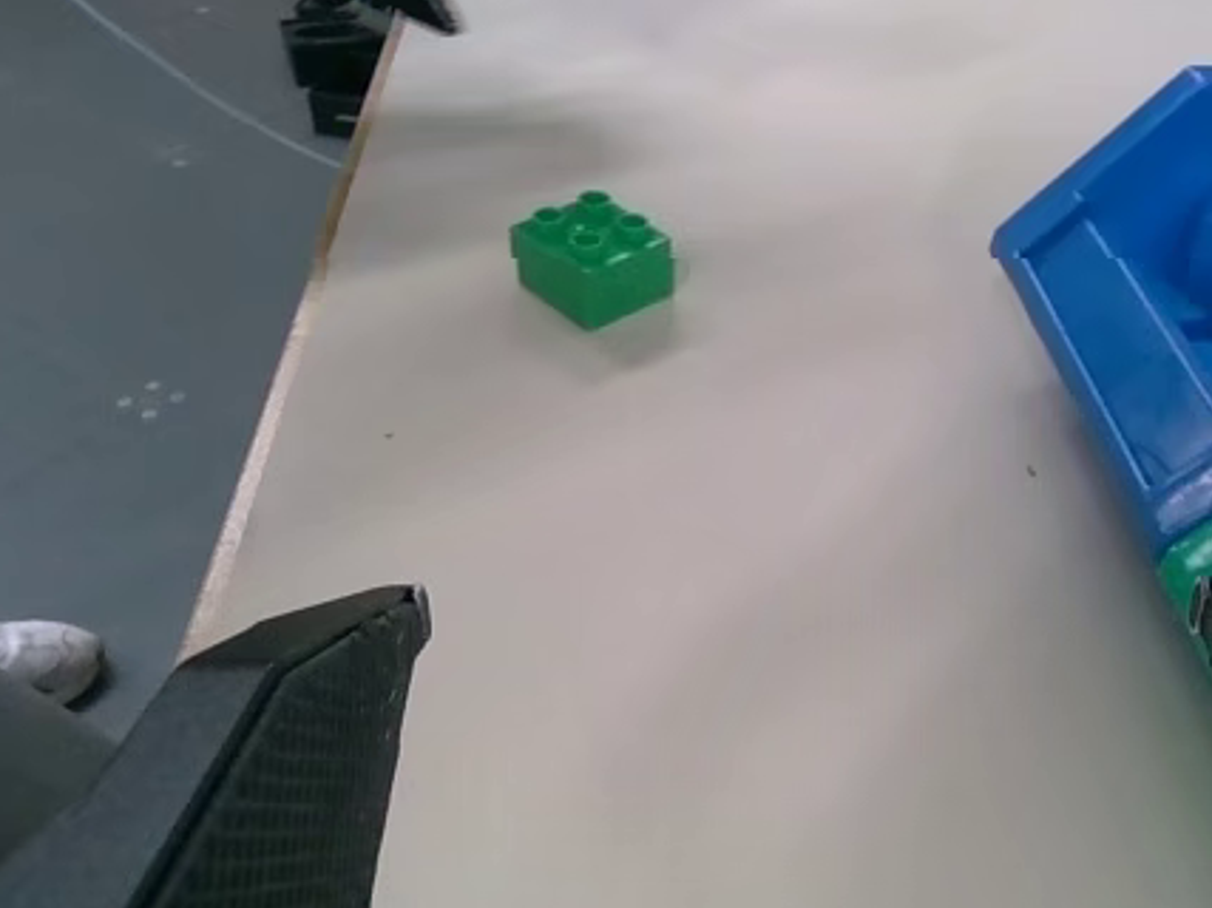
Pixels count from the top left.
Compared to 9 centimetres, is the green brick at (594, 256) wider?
no
